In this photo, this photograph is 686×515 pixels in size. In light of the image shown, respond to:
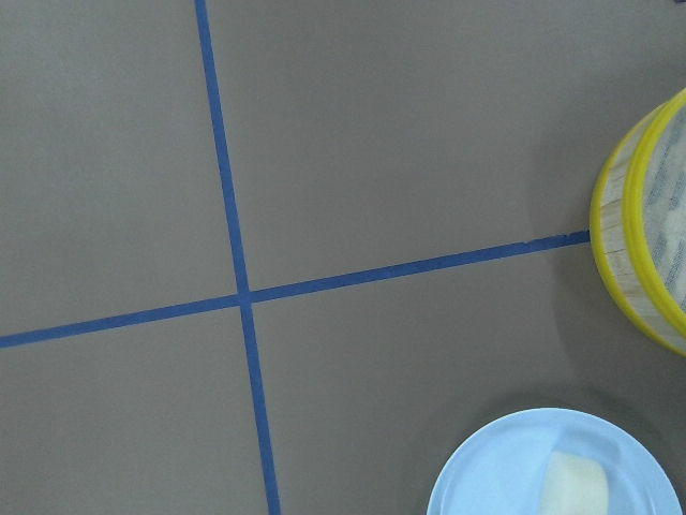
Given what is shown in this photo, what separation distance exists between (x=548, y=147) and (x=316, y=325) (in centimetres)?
24.1

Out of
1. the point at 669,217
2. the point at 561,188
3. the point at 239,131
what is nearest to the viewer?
the point at 669,217

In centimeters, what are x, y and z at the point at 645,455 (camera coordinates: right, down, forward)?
(22.1, 14.3, 36.2)

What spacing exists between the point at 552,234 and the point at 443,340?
12.3 centimetres

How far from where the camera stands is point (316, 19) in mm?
436

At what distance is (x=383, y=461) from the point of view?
398 millimetres

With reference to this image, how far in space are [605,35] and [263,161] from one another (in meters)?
0.305

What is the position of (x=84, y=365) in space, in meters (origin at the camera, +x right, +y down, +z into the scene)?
(-0.222, 0.091, 0.426)

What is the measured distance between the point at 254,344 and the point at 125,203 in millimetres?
169

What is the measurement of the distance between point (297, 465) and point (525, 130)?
1.090 ft

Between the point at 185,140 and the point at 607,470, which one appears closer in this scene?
the point at 607,470

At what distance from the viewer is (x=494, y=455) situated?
1.261 feet

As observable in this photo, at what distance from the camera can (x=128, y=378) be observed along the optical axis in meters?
0.422

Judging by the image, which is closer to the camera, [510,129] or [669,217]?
[669,217]

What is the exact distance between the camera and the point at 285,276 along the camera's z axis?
16.47 inches

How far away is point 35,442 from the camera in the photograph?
0.423m

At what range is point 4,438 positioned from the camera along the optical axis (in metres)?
0.426

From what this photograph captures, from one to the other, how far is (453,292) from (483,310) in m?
0.028

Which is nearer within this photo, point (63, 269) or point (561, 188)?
point (561, 188)

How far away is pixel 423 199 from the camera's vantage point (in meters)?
0.414

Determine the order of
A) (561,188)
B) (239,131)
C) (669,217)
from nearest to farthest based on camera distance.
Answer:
(669,217) → (561,188) → (239,131)

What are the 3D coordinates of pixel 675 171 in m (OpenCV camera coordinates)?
(0.250, -0.067, 0.373)

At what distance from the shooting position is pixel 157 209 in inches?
17.04
